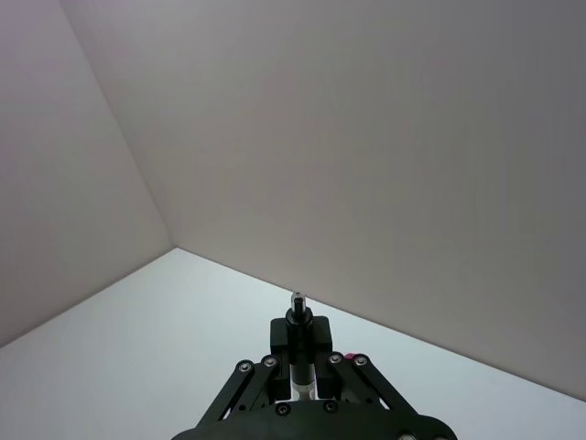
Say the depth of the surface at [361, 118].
36.0cm.
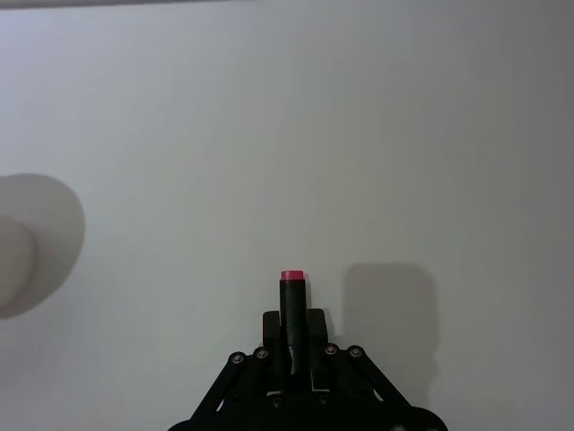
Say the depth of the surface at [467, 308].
20.4cm.
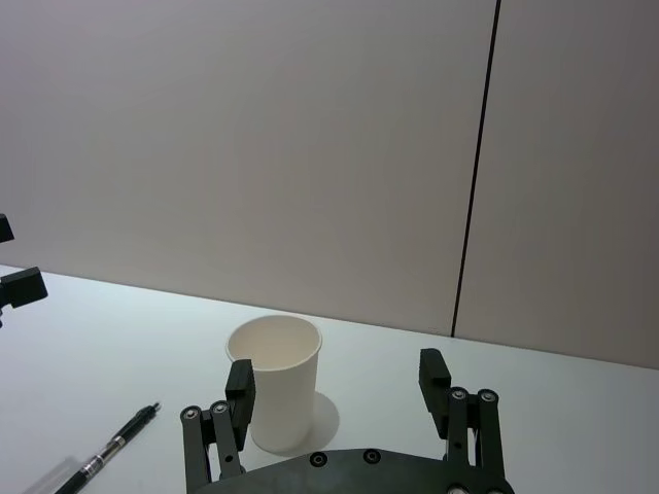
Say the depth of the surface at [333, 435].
41.5cm.
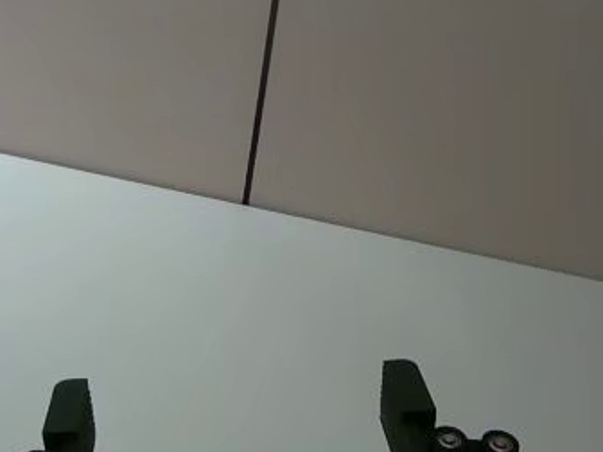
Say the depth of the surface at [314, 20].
40.4cm.
